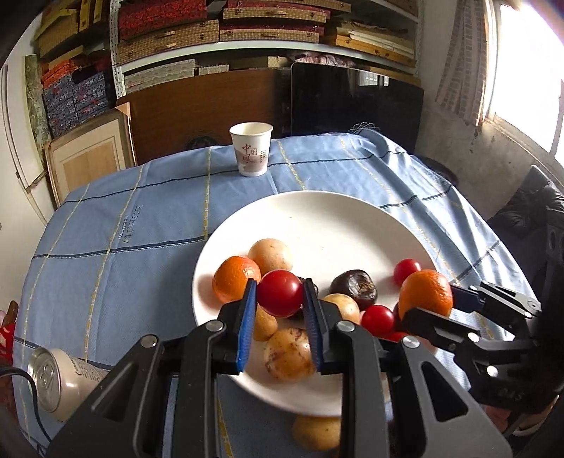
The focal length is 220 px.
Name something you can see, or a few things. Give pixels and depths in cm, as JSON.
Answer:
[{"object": "white plate", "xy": [316, 218], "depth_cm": 28.1}, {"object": "cherry tomato", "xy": [280, 292], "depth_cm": 11.3}]

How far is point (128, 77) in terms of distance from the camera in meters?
0.707

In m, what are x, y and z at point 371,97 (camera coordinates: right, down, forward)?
(0.543, -0.799, 1.017)

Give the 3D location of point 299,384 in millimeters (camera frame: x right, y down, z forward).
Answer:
(16, 120, 140)

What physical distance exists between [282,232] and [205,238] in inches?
3.91

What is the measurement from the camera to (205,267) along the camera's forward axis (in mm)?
197

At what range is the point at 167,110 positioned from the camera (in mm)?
879

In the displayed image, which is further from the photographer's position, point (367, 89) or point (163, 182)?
point (367, 89)

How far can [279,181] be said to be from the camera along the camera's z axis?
36.8 cm

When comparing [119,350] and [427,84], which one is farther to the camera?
[427,84]

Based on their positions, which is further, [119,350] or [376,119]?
[376,119]

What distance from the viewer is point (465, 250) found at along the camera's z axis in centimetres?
25.7

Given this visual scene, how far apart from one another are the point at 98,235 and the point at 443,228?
55.7 cm

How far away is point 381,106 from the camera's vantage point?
1.067 m

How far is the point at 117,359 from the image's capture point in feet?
0.479

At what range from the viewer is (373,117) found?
1104mm

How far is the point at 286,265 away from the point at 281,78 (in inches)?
44.03

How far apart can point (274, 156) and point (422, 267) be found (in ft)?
1.124
